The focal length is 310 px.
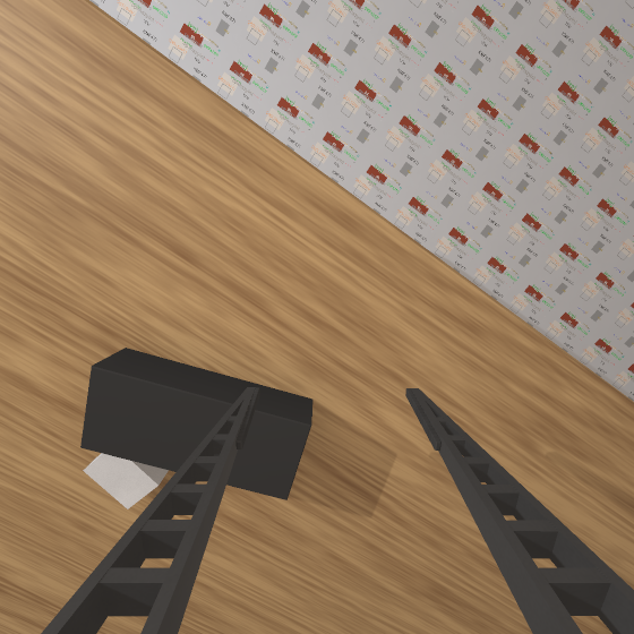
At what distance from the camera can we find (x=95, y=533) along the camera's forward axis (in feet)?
0.877

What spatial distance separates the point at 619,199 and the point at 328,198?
3.785ft

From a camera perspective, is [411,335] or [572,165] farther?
[572,165]

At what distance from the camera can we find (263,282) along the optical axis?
0.708 ft

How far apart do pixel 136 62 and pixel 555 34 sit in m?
1.130

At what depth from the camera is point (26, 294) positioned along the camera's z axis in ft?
0.720

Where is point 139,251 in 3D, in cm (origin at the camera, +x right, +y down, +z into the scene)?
(-12.1, -4.4, 21.2)

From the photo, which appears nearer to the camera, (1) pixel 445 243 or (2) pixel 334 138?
(2) pixel 334 138

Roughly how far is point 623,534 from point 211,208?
419mm

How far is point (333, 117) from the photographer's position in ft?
2.834

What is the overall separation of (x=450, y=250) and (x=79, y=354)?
949mm

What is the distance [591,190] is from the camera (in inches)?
35.45

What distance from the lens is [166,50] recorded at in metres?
0.831

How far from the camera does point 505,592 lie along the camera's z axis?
0.910ft

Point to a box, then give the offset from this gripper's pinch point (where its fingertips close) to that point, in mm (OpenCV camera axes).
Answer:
[182,411], offset (-94, 21, 35)

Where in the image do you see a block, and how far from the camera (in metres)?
[125, 478], 0.232 metres

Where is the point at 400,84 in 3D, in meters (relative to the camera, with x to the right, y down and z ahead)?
(0.226, -0.633, 0.844)

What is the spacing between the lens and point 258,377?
232mm
